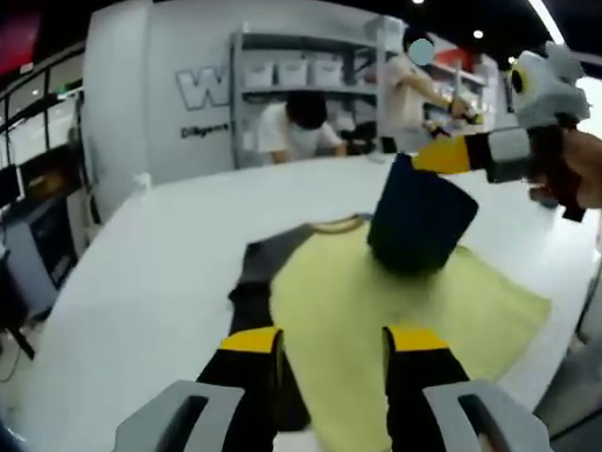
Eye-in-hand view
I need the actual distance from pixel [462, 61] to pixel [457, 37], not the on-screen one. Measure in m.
0.488 m
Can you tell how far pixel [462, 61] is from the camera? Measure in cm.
314.6 cm
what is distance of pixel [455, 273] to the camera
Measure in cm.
33.7 cm
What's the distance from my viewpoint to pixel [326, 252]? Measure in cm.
43.2 cm
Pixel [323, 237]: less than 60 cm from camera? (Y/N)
Y
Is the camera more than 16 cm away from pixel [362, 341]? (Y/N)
Y
